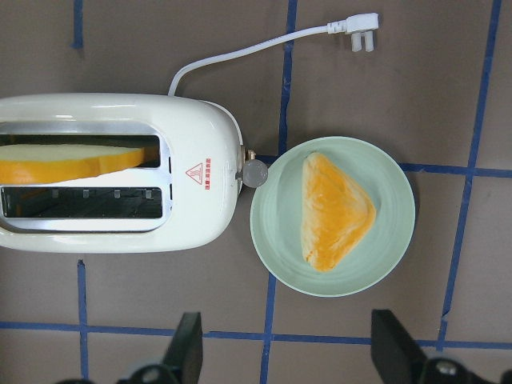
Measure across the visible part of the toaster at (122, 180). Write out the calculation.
True size ≈ 12.8 cm
Edges: (122, 94), (122, 252)
Size in pixels = 252 - 94 = 158 px
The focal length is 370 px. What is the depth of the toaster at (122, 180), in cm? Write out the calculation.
Depth = focal length * true size / size in pixels = 370 * 12.8 / 158 = 30.0 cm
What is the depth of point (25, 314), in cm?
48.5
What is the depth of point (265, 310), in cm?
49.0
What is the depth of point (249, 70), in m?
0.432
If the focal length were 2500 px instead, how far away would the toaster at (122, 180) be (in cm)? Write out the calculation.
Depth = focal length * true size / size in pixels = 2500 * 12.8 / 158 = 202.5 cm
